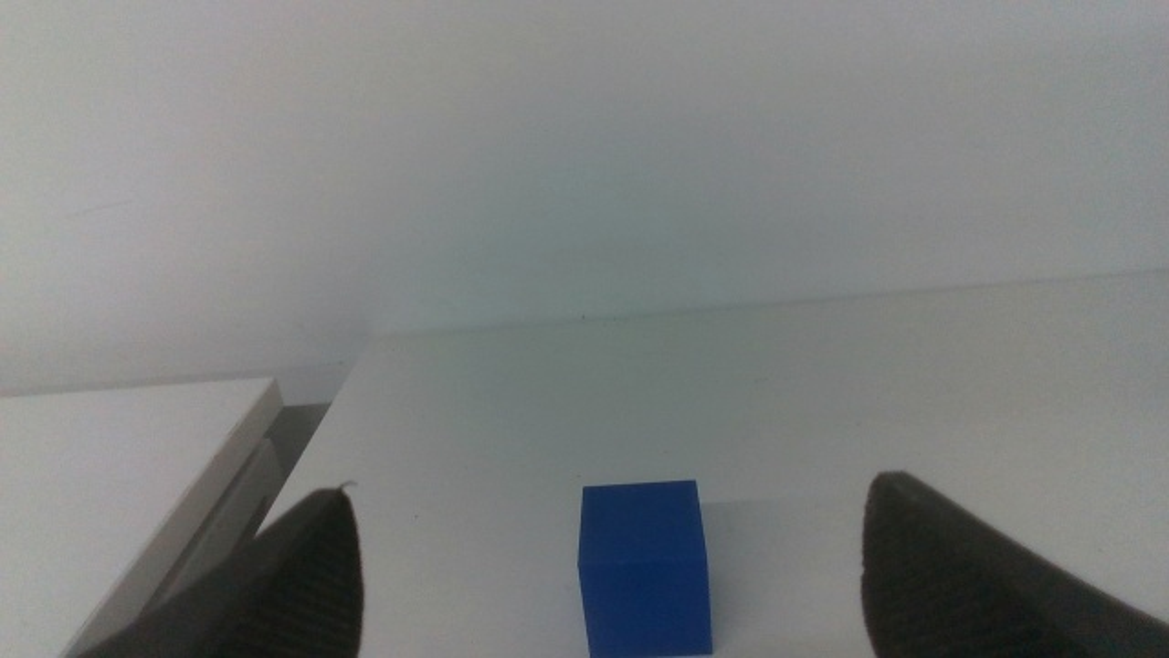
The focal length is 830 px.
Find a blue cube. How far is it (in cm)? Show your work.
Location: (643, 545)
Endpoints: (580, 574), (706, 567)
Span in the image = √((706 - 580)² + (574 - 567)²) = 126 px
Physical span ≈ 4.7 cm
Depth = focal length · physical span / span in the image = 830 · 4.7 / 126 = 31.0 cm
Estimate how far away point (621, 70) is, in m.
0.551
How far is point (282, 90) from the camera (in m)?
0.562
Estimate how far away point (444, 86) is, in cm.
55.8
